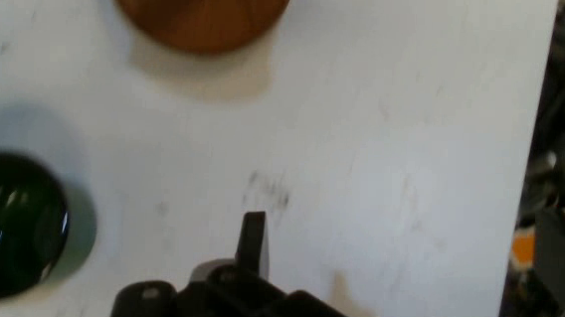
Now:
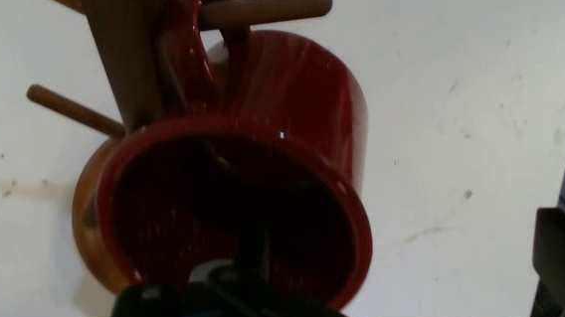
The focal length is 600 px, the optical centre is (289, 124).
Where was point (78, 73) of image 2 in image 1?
out of view
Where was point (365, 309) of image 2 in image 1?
[396, 31]
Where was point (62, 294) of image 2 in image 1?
[117, 59]
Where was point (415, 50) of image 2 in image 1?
out of view
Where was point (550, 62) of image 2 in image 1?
out of view
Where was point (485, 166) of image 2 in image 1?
out of view
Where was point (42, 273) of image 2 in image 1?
[95, 44]
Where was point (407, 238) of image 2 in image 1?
out of view
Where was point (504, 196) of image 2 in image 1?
out of view
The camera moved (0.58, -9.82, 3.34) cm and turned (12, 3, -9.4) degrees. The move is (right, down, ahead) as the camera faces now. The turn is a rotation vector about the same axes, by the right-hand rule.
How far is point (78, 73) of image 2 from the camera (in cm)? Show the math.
Match in image 1: out of view, so can't triangulate
Depth by eye ≈ 50.1 cm
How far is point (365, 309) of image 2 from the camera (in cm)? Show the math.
Match in image 1: (396, 31)
Lens distortion: small
Corrected for the turn = (396, 31) rotated by (-12, -3, 9.4) degrees = (366, 173)
Parallax in y = 173 − 309 = -136 px
Pixels from centre = 173 − 124 = 49 px
Depth = (focal length × move down − pixels from centre × move ahead) / parallax = (600 × (-9.82) − 49 × 3.34) / (-136) = (-5892 − 163.66) / (-136) = -6055.66 / (-136) = 44.5 cm
